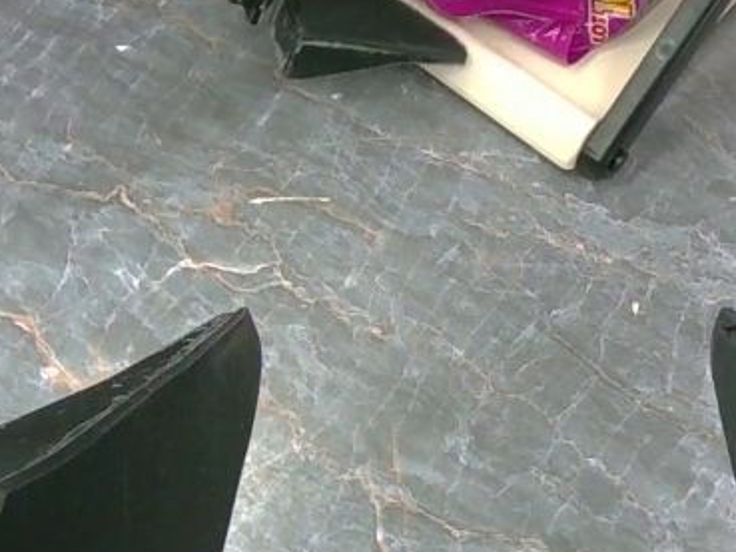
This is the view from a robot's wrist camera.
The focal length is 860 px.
**Please estimate how far the spot at 14,369 lies from the spot at 350,387. Measure in mm. Roughly is fine. Leave out the unit.**
129

**What's the camera's distance to the spot at 687,329 in mm? Roughly is fine. Leave out the unit.**
347

**Verify: the spot at 655,513 has smaller depth from the camera than the spot at 70,509.**
nope

**Work out how far the spot at 350,387 is from the camera's viewpoint. Measure in mm. Roughly is fine. Leave out the unit.**
345

**Find the depth of the spot at 14,369. Measure in mm. Roughly is fine. Leave out the unit.**
356

**Estimate depth: the spot at 172,487. Measure in mm. Roughly is fine. Leave out the unit.**
114

